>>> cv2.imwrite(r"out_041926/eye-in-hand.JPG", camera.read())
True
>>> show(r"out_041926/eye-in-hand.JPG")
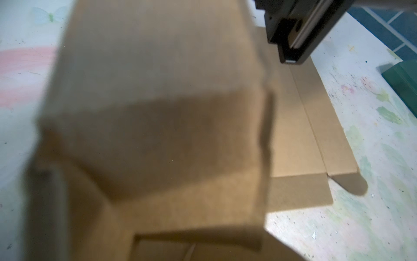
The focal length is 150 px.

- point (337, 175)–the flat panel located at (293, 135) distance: 3.0 inches
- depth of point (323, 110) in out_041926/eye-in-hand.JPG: 9.0 inches
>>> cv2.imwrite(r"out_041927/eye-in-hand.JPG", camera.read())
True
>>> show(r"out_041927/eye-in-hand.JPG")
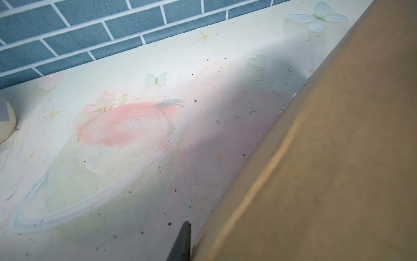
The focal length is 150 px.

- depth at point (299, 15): 13.1 inches
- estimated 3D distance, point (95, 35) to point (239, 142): 15.0 inches
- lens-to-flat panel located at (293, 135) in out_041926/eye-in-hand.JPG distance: 7.9 inches
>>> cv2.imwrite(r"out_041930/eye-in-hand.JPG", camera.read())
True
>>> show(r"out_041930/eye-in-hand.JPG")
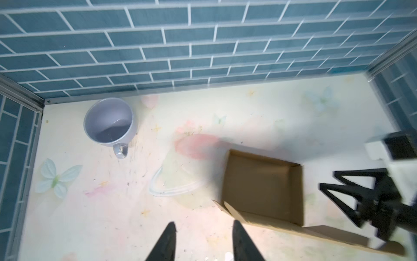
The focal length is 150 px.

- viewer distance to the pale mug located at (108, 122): 16.6 inches
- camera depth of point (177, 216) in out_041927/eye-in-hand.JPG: 7.1 inches
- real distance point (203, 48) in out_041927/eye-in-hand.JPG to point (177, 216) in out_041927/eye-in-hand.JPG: 12.1 inches
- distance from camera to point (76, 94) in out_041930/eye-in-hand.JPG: 19.4 inches
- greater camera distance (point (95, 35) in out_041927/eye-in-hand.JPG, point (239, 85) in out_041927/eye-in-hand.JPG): Point (95, 35) in out_041927/eye-in-hand.JPG
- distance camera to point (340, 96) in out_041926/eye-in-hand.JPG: 10.1 inches
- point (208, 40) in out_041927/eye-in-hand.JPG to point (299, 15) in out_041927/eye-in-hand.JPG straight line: 8.5 inches
